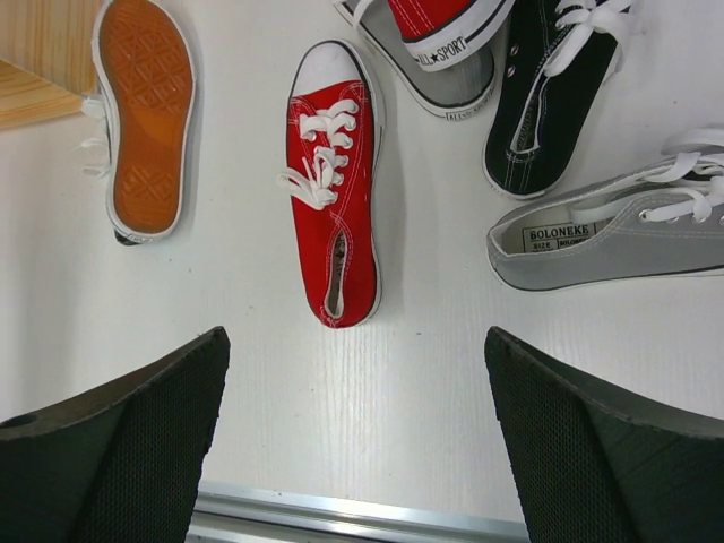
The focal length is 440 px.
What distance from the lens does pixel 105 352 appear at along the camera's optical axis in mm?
480

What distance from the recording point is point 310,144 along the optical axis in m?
0.381

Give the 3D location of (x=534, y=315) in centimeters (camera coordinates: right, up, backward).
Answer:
(13.4, -3.2, -33.9)

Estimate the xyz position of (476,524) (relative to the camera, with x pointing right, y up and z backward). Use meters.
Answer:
(0.091, -0.196, -0.342)

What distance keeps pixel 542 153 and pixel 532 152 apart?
0.54 inches

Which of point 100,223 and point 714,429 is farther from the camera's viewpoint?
point 100,223

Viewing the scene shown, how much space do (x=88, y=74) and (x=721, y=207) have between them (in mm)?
582

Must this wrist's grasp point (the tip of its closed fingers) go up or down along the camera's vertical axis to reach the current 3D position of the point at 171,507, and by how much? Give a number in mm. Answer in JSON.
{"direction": "down", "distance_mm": 34}

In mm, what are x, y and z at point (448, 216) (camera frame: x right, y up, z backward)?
(74, 47, -368)

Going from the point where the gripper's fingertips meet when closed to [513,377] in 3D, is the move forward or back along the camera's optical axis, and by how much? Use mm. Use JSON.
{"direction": "back", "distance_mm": 30}

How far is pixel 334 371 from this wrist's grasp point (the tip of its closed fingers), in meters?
0.251

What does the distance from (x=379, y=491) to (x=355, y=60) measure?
1.184ft

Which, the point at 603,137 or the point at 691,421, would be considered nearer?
the point at 691,421

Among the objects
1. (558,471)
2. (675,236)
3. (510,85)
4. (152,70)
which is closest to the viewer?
(558,471)

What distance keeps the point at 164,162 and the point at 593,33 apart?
0.382 m

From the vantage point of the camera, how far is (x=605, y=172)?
13.03 inches

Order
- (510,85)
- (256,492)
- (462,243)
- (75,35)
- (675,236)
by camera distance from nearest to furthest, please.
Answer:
1. (675,236)
2. (510,85)
3. (462,243)
4. (256,492)
5. (75,35)

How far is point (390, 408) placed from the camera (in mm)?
371

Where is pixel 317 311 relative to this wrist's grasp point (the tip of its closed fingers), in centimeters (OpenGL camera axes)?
(-3.2, -1.0, -20.0)

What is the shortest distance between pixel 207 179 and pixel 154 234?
77 mm

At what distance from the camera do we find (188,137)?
465 mm

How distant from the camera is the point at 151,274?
46.7cm

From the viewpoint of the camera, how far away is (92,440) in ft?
0.240

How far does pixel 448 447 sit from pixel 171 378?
0.979ft

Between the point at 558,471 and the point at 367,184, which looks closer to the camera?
the point at 558,471

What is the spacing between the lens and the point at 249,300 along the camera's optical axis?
425mm

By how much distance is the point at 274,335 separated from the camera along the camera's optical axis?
413 millimetres
